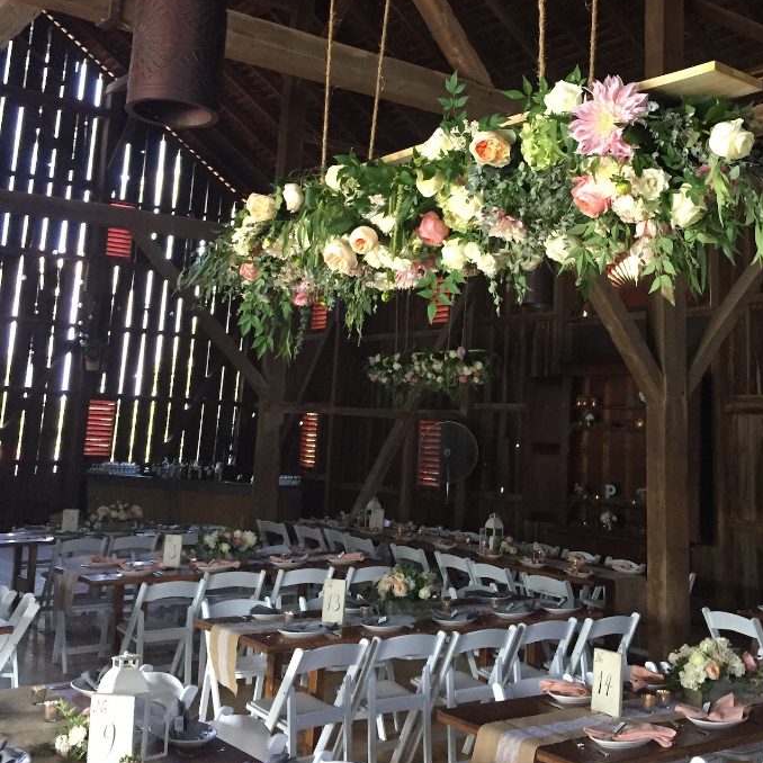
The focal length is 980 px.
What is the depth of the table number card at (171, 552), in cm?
709.4
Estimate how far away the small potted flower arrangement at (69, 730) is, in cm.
307.2
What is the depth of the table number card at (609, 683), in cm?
386.3
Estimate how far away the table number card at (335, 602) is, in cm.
528.9
